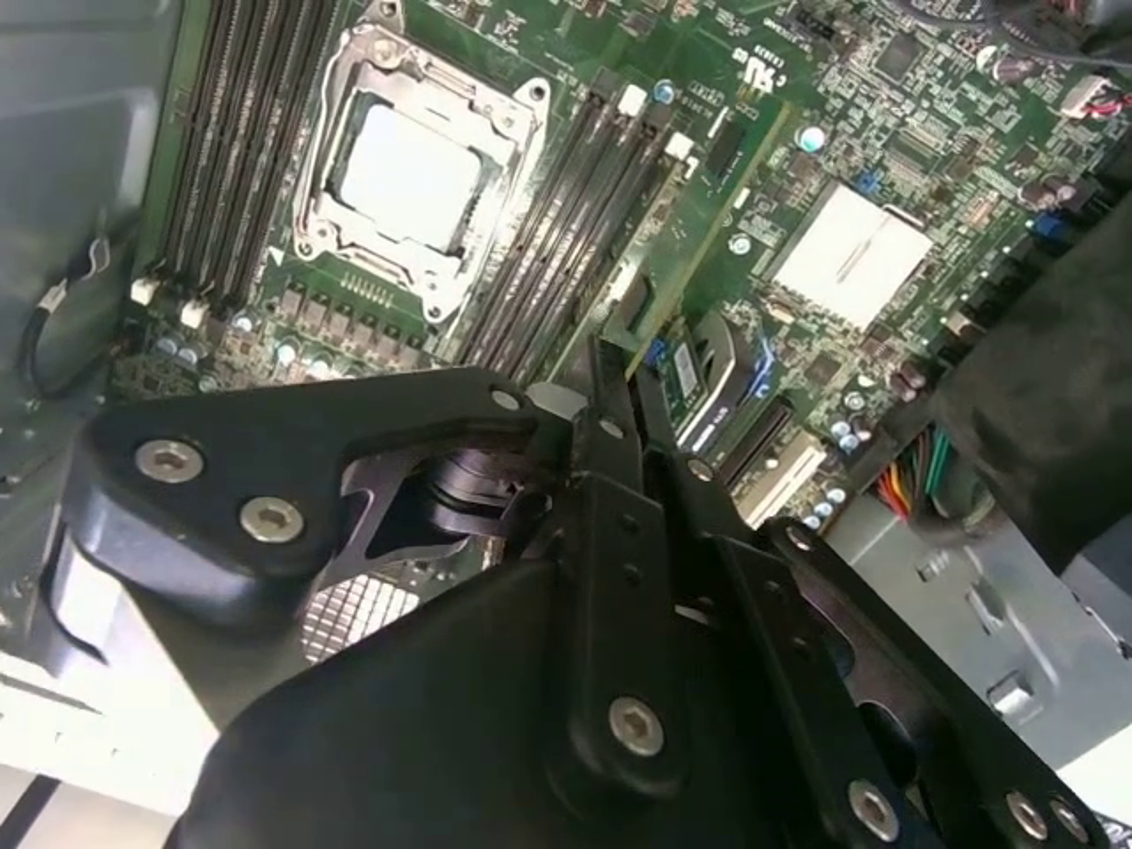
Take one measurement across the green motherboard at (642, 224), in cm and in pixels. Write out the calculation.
True span ≈ 31.6 cm
Endpoints: (161, 137), (977, 286)
Span in pixels = √((977 - 161)² + (286 - 137)²) = 829 px
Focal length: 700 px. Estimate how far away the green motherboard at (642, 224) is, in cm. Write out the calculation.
Distance from the camera = focal length × true span / span in pixels = 700 × 31.6 / 829 = 26.7 cm
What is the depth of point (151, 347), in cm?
30.5
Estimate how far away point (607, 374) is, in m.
0.150
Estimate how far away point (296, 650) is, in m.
0.074
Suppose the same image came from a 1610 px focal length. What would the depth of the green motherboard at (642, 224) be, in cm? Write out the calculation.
Distance from the camera = focal length × true span / span in pixels = 1610 × 31.6 / 829 = 61.4 cm
